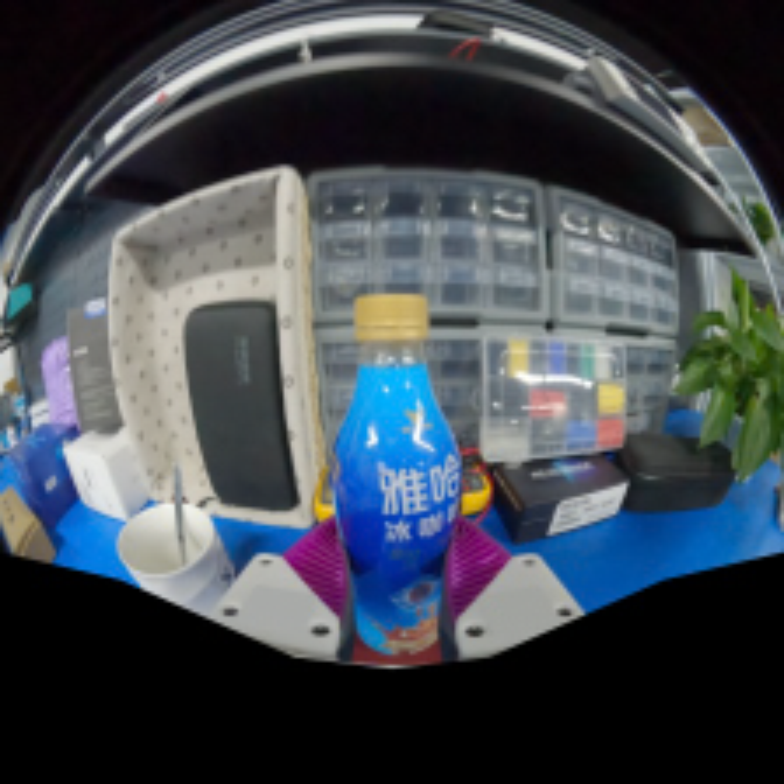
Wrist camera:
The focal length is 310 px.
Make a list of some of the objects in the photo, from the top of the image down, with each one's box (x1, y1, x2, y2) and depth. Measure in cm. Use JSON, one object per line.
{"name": "clear plastic organizer box", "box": [308, 168, 550, 326], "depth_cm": 30.9}
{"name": "clear plastic organizer box", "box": [546, 186, 679, 336], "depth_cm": 30.7}
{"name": "black case", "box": [186, 301, 298, 511], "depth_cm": 24.3}
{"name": "clear plastic organizer box", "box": [315, 326, 514, 444], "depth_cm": 34.5}
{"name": "clear plastic organizer box", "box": [480, 332, 626, 462], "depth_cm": 29.9}
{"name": "yellow multimeter", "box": [315, 452, 494, 522], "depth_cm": 29.3}
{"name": "black cardboard box", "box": [494, 455, 630, 542], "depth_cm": 24.7}

